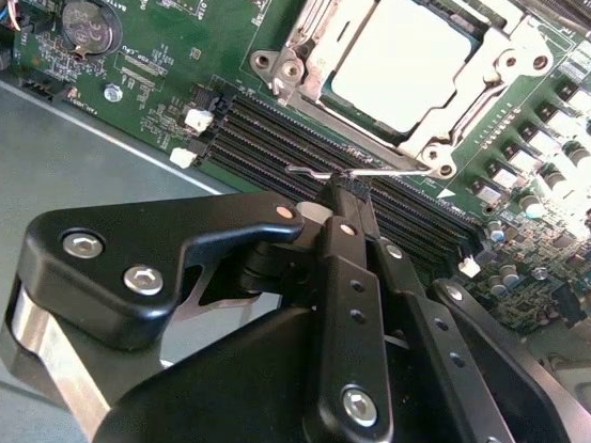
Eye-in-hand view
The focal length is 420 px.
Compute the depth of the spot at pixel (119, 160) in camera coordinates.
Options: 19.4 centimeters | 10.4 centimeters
19.4 centimeters
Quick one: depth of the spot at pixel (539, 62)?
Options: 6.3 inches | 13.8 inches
6.3 inches
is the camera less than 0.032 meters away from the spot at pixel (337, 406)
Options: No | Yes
No
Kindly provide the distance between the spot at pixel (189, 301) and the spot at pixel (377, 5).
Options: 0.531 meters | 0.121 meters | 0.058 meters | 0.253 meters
0.121 meters
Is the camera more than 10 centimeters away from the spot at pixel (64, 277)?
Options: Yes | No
No
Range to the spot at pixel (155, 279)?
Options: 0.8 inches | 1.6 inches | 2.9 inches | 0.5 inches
2.9 inches
